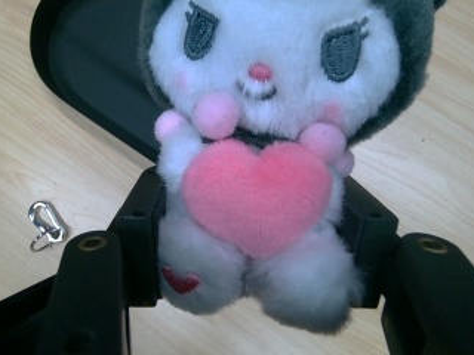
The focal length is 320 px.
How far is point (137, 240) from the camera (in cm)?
7.2
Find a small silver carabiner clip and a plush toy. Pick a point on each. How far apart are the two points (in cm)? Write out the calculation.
Small silver carabiner clip: pixel (54, 230), depth ≈ 32.2 cm
Plush toy: pixel (262, 49), depth ≈ 5.7 cm
Offset across the image ≈ 18.6 cm
Depth offset = 32.2 − 5.7 = 26.5 cm
Distance = √(offset across the image² + depth offset²) = √(18.6² + 26.5²) = 32.4 cm
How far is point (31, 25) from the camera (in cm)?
31.2
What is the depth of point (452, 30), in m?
0.308
